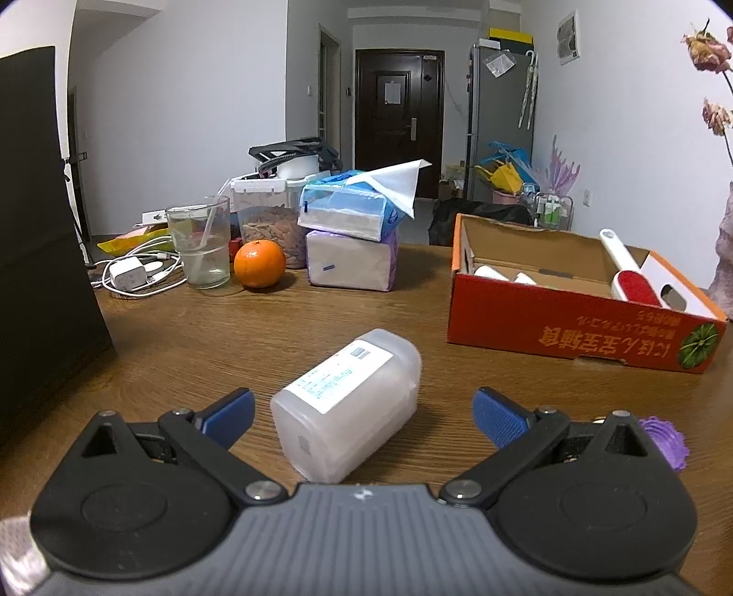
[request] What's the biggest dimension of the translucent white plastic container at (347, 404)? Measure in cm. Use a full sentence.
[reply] Based on the photo, the length of the translucent white plastic container at (347, 404) is estimated at 9.7 cm.
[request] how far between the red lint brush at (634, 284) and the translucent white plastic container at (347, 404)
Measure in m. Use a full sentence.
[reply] Measured in 3D, the distance from the red lint brush at (634, 284) to the translucent white plastic container at (347, 404) is 0.364 m.
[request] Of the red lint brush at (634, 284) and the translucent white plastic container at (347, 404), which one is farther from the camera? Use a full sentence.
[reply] Of the translucent white plastic container at (347, 404) and the red lint brush at (634, 284), the more distant from the viewpoint is the red lint brush.
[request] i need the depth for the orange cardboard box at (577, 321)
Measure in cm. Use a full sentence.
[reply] Seen from the camera, the orange cardboard box at (577, 321) lies at a depth of 25.9 cm.
